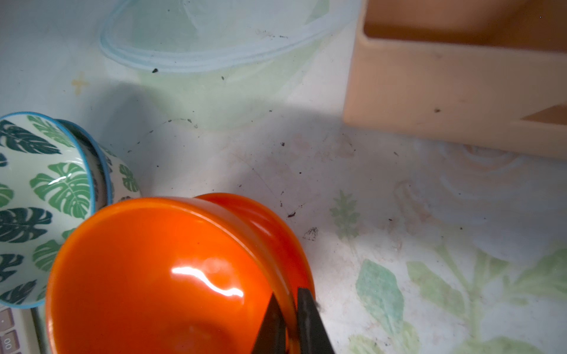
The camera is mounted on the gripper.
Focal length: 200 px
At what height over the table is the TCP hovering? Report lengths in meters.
The tips are 0.070 m up.
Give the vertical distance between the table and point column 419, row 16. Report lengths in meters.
Its height is 0.034 m.
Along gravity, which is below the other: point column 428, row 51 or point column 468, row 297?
Point column 468, row 297 is lower.
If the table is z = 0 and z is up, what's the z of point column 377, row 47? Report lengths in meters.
Its height is 0.093 m.
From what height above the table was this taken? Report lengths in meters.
It's 0.165 m up.
